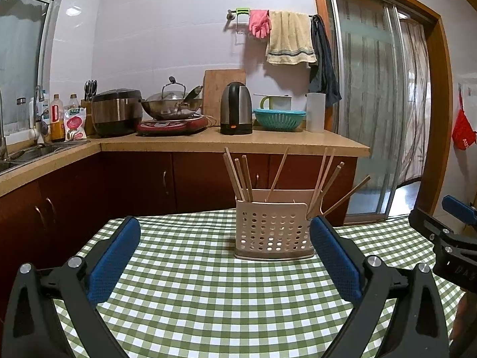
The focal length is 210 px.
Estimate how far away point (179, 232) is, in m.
0.511
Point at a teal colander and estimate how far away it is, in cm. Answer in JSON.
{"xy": [271, 119], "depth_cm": 98.5}
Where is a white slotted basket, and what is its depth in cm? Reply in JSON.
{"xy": [273, 230], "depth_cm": 38.5}
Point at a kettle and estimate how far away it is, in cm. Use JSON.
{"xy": [235, 104], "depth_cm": 84.3}
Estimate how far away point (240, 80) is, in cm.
117.2
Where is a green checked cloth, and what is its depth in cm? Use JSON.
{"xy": [187, 309], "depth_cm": 28.1}
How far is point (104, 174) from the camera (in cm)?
83.8
